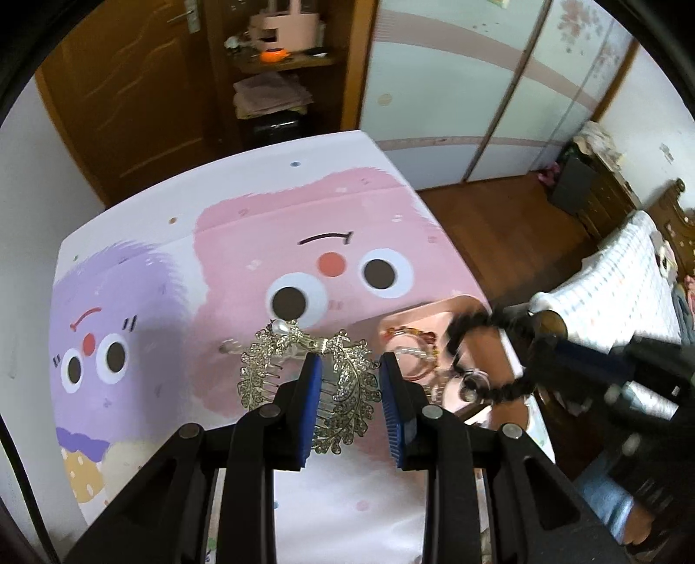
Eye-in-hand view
[request] Depth-wise, pixel (182, 231) or pixel (446, 131): which comes first?
[reply] Looking at pixel (182, 231) and pixel (446, 131), the camera sits closer to pixel (182, 231).
[request] How much more depth does pixel (129, 297) have than pixel (422, 509)?
[reply] Relative to the camera, pixel (129, 297) is deeper than pixel (422, 509) by 7 centimetres.
[request] Depth to pixel (327, 131), please.
[reply] The range from the camera to pixel (327, 131) is 85 centimetres.
[request] Tell me the distance from the camera to pixel (488, 107).
[reply] Relative to the camera, pixel (488, 107) sits at a depth of 85 centimetres.
[request] What's the depth of pixel (359, 108) in this frame?
[reply] From where the picture was taken, pixel (359, 108) is about 72 centimetres away.
[request] What is the true 3D distance from pixel (446, 131) to pixel (129, 297)?
[reply] Pixel (129, 297) lies at a distance from pixel (446, 131) of about 122 centimetres.
[request] Kindly provide the distance between pixel (359, 108) and pixel (327, 131).
[reply] The straight-line distance between pixel (359, 108) and pixel (327, 131) is 18 centimetres.
